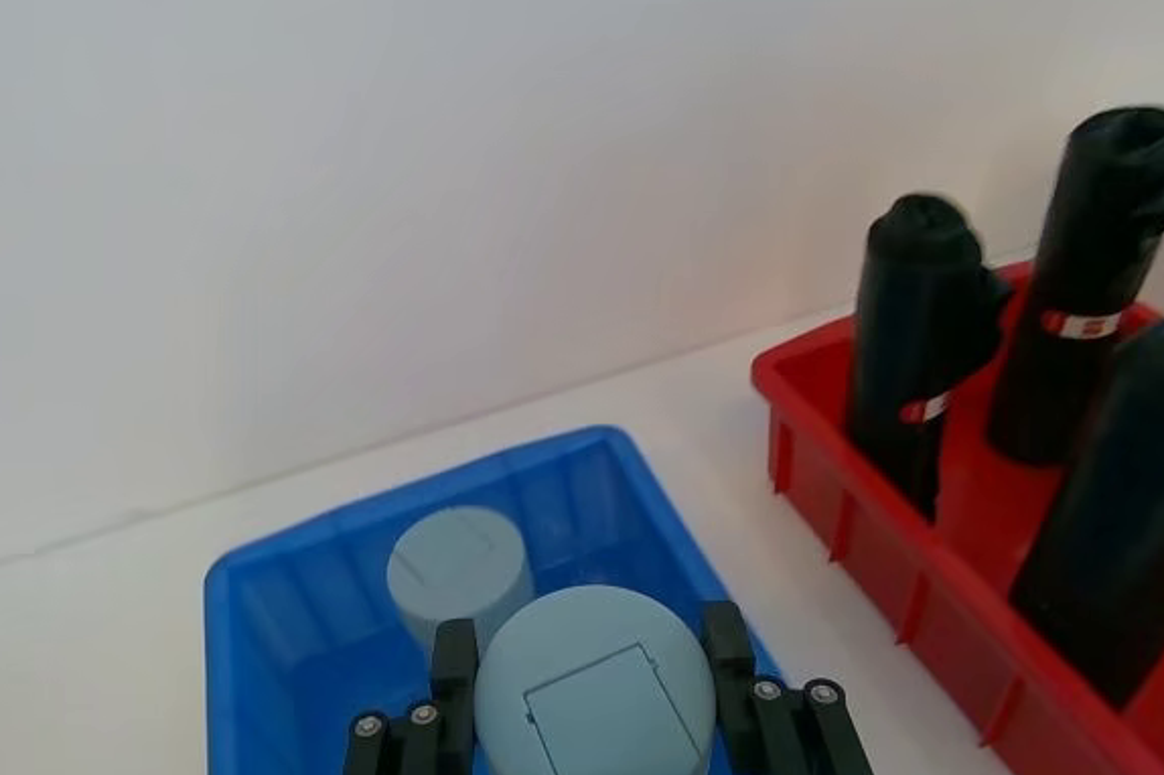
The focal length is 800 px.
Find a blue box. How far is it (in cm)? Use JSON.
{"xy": [307, 644], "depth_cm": 33.3}
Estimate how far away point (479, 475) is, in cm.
32.5
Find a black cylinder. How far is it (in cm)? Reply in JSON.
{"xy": [1124, 187], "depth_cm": 27.9}
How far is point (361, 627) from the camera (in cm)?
34.1
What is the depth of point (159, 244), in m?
0.34
